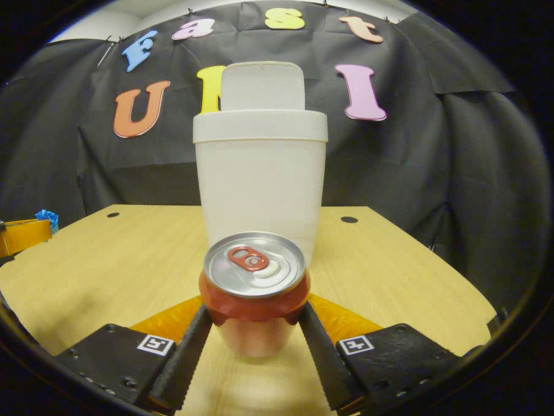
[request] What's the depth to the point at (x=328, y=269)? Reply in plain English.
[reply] Measured from the camera, the point at (x=328, y=269) is 34.8 centimeters away.
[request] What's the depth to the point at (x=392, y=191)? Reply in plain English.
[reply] Measured from the camera, the point at (x=392, y=191) is 70.7 centimeters away.
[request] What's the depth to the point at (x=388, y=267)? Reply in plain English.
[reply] Measured from the camera, the point at (x=388, y=267) is 33.9 centimeters away.
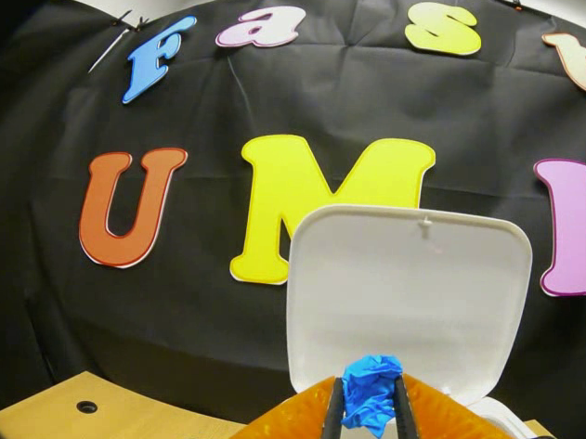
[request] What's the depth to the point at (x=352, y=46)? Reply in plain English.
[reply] Measured from the camera, the point at (x=352, y=46) is 54.2 centimeters away.
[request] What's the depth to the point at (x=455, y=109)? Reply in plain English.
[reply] Measured from the camera, the point at (x=455, y=109) is 47.7 centimeters away.
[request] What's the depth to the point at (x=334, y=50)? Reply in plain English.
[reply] Measured from the camera, the point at (x=334, y=50) is 54.6 centimeters away.
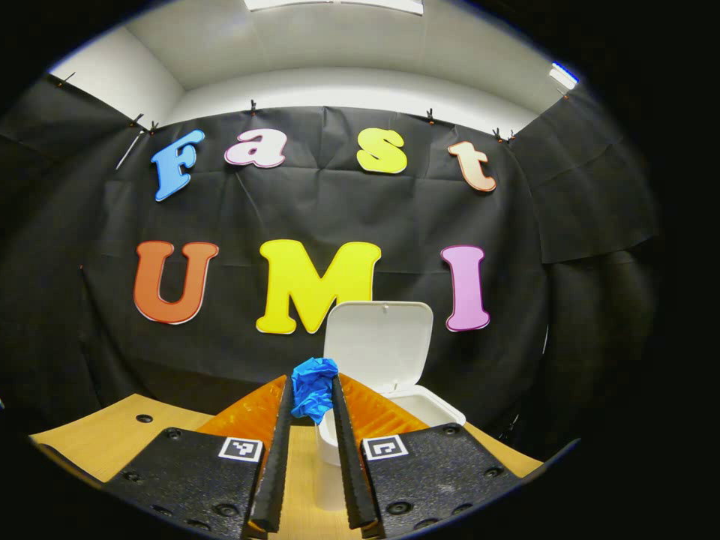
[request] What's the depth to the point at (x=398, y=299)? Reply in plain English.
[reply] Measured from the camera, the point at (x=398, y=299) is 65.8 centimeters away.
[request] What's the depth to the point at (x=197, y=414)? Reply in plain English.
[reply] Measured from the camera, the point at (x=197, y=414) is 44.9 centimeters away.
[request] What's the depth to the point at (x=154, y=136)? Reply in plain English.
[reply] Measured from the camera, the point at (x=154, y=136) is 56.9 centimeters away.
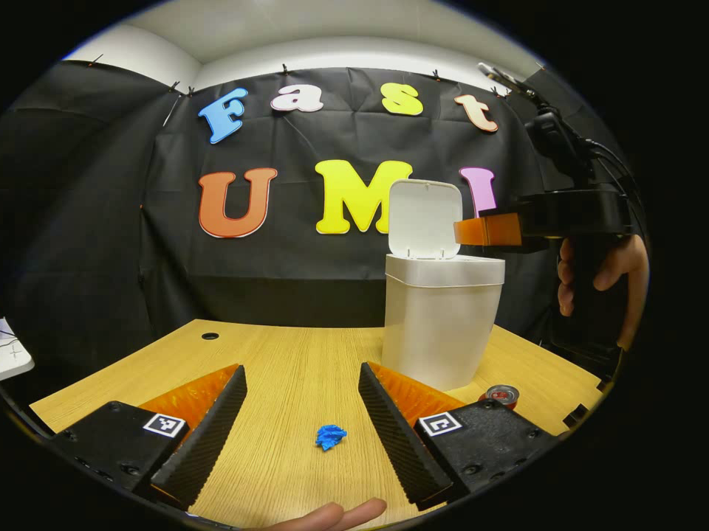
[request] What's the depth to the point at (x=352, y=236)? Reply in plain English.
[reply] Measured from the camera, the point at (x=352, y=236) is 73.9 centimeters away.
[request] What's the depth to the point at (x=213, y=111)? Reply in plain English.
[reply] Measured from the camera, the point at (x=213, y=111) is 66.1 centimeters away.
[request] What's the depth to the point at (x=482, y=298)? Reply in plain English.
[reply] Measured from the camera, the point at (x=482, y=298) is 32.2 centimeters away.
